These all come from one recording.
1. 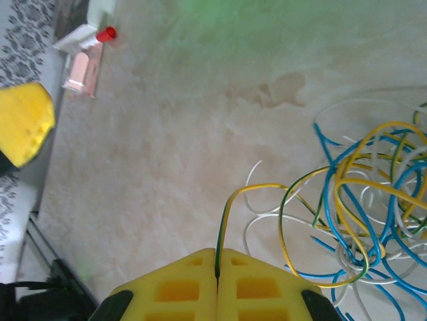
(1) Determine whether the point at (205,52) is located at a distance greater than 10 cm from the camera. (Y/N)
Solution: Y
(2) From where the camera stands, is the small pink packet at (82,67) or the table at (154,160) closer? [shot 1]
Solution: table
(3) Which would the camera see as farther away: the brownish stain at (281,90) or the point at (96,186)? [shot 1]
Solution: point at (96,186)
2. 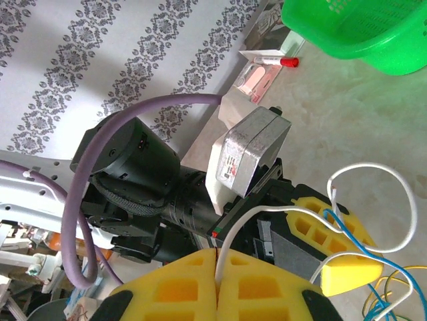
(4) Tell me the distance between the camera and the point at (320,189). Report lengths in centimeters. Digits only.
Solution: 33.8
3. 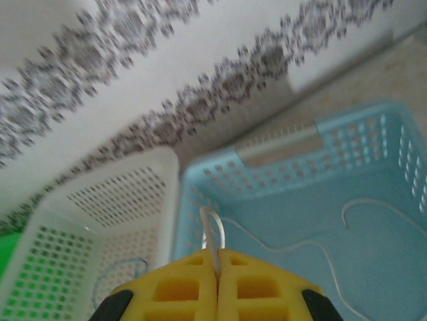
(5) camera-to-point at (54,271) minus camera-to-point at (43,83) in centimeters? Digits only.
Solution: 6.2
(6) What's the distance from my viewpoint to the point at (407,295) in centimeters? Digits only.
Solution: 19.8
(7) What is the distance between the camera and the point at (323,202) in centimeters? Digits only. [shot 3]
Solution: 26.8
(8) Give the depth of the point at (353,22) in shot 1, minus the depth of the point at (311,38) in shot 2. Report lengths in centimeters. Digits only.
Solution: -15.8
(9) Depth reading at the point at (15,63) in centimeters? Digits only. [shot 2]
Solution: 56.1
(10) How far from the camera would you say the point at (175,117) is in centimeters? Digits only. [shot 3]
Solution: 37.1
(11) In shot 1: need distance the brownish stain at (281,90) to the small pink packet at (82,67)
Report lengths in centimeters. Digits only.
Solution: 39.2
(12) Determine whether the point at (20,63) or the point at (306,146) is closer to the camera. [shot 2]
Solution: point at (306,146)
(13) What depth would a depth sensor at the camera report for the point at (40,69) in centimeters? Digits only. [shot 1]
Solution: 56.4
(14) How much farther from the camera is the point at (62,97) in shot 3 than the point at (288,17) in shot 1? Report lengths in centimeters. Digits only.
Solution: 11.1
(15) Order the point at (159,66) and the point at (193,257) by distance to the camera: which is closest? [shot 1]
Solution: point at (193,257)
